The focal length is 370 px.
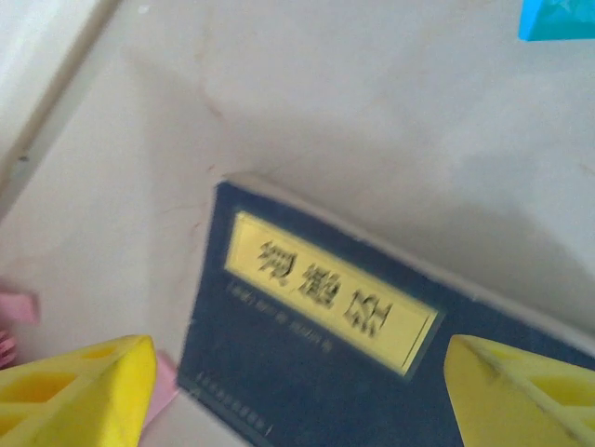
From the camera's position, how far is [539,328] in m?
0.116

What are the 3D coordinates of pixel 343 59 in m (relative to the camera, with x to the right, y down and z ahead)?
(0.021, -0.069, 0.154)

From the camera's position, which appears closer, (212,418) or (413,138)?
(413,138)

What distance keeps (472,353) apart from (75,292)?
261 millimetres

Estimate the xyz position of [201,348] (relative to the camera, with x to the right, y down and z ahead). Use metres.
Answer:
(-0.049, 0.066, 0.190)

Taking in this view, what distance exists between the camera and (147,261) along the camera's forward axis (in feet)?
0.718

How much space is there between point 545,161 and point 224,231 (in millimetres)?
130

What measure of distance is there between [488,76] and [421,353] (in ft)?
0.341

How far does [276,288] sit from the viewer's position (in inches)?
6.33

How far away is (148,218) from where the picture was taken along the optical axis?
0.215 meters

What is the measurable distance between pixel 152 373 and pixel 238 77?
0.140m

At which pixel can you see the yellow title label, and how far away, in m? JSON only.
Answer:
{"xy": [330, 303], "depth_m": 0.149}

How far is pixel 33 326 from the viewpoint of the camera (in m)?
0.282

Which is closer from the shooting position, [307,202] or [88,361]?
[88,361]

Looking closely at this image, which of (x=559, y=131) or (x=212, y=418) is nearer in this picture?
(x=559, y=131)

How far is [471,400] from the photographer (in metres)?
0.081

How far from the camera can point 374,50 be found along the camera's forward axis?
14.8 cm

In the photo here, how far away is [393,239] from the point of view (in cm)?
15.1
